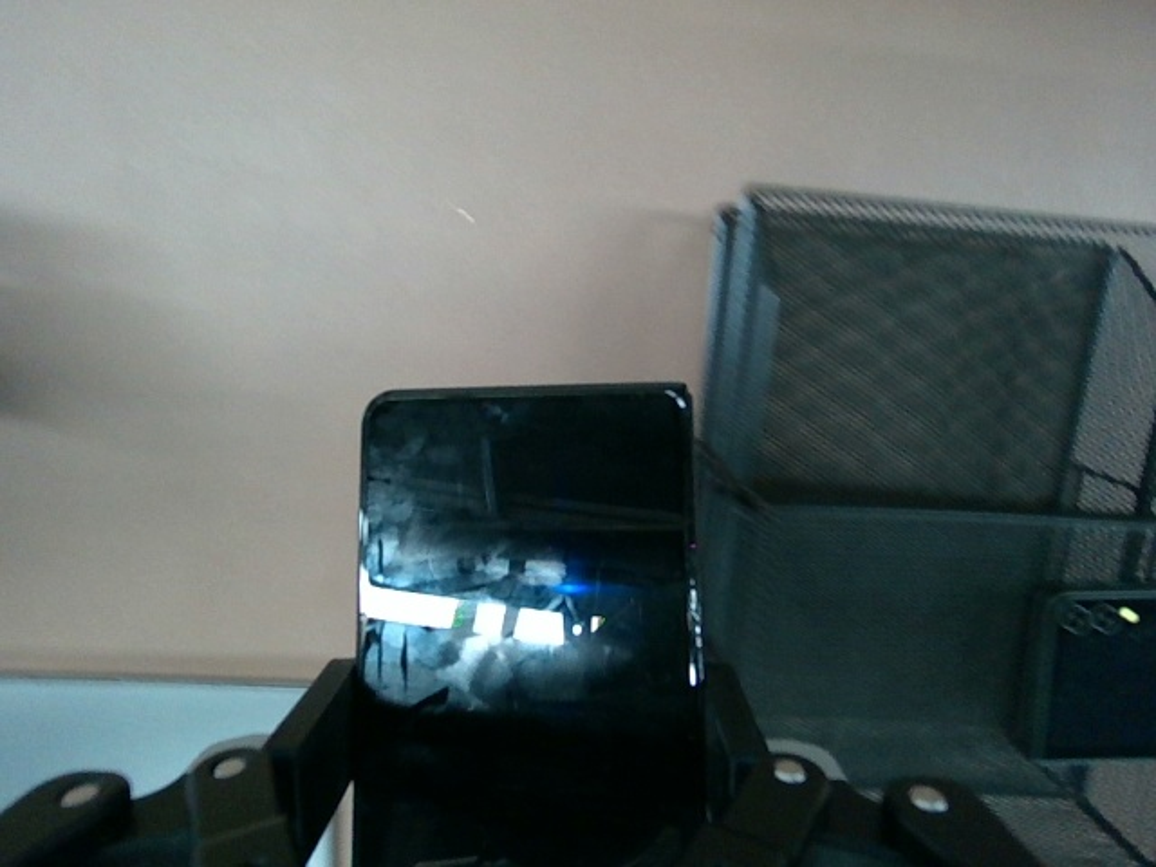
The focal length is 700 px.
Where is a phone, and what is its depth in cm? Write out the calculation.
Pixel: (531, 649)
Edges: (360, 624), (699, 624)
Apparent span = 699 - 360 = 339 px
Physical span ≈ 7.0 cm
Depth = focal length * physical span / apparent span = 700 * 7.0 / 339 = 14.5 cm
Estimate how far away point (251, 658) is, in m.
0.44
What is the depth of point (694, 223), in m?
0.40
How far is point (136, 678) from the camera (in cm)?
43.2
